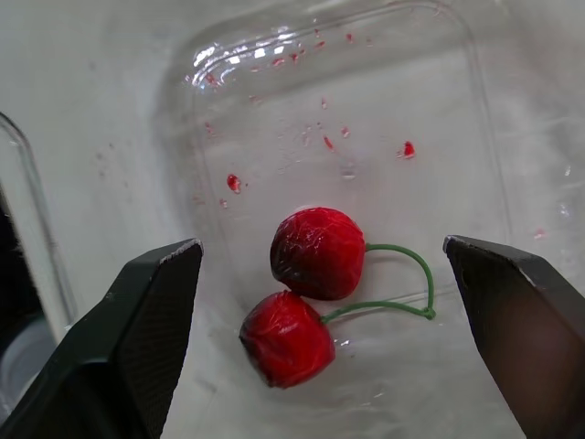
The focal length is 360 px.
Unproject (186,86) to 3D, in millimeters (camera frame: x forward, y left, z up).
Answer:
(126, 37, 47)

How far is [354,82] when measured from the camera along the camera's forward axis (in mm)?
122

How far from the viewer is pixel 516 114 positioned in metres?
0.117

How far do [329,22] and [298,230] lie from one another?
2.79 inches

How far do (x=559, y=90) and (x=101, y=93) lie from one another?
0.156m

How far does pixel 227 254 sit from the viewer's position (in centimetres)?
12.9

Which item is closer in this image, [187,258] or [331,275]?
[187,258]

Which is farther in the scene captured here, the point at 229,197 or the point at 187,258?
the point at 229,197

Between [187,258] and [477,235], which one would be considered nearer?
[187,258]

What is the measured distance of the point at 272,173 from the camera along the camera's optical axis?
12.7cm

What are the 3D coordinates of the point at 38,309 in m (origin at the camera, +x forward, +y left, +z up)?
(0.138, 0.099, -0.035)

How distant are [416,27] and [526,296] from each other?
0.093m

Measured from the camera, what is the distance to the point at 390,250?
12.4cm

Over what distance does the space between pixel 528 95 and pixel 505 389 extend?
0.304 ft

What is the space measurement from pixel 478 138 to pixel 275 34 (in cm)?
7.7

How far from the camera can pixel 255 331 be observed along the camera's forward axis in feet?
0.380

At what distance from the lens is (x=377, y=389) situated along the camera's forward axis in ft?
0.412

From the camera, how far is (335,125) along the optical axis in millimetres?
124

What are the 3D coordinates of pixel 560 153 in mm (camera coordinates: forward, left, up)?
(117, -88, 22)

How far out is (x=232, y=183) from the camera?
12.8 centimetres

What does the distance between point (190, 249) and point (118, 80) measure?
0.245ft
